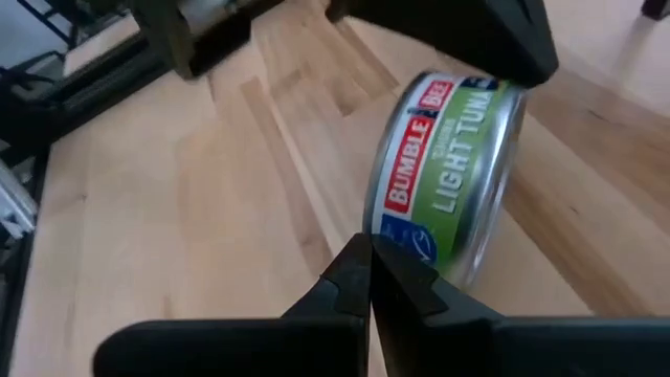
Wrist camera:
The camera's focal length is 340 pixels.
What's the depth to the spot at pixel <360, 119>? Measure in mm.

228 mm

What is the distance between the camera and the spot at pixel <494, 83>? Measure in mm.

108 mm

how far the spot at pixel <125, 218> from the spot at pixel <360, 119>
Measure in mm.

196 mm

